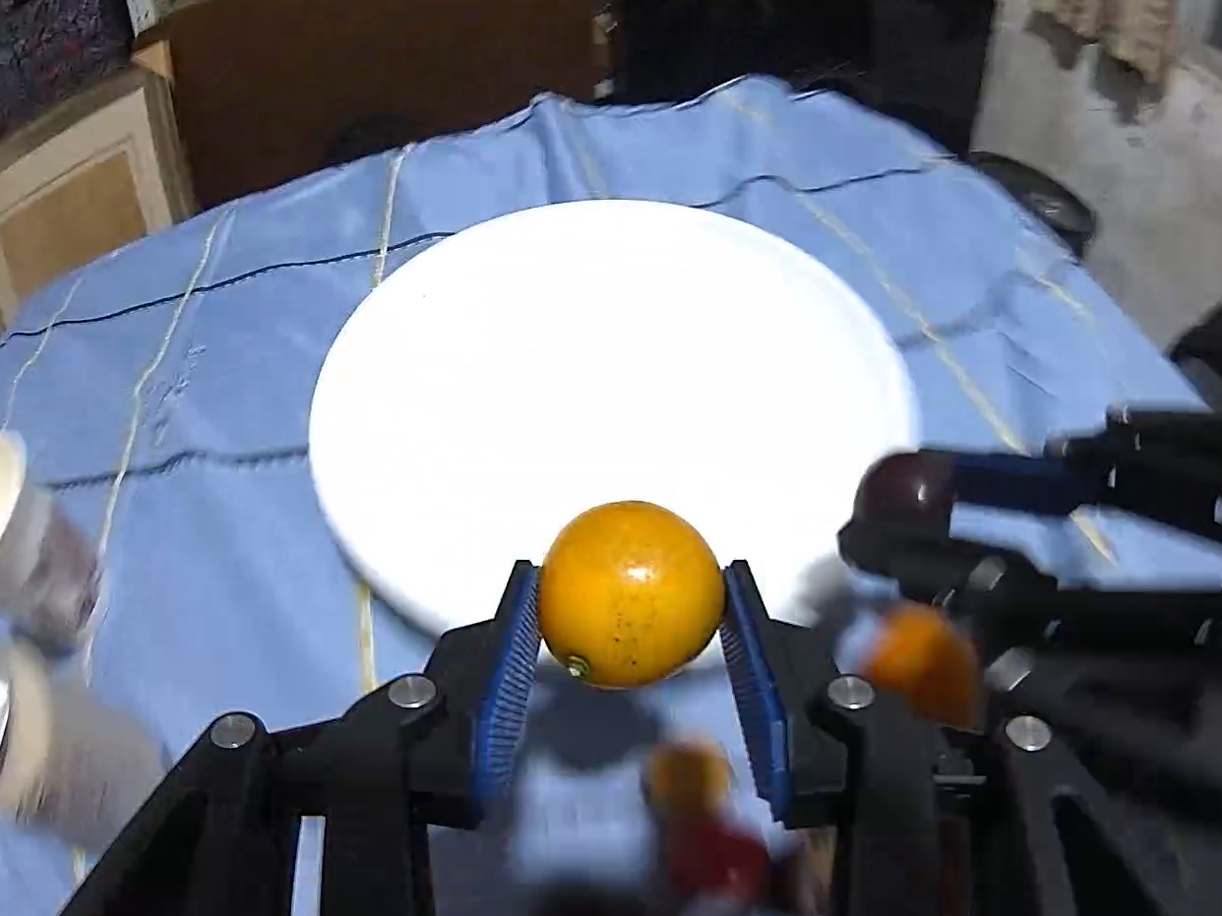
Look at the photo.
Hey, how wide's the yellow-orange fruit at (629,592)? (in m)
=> Around 0.035 metres
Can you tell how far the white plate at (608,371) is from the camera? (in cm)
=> Around 28.7 centimetres
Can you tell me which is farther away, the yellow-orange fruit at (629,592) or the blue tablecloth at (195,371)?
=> The blue tablecloth
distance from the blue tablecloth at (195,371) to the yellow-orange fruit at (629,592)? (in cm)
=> Around 32.6 centimetres
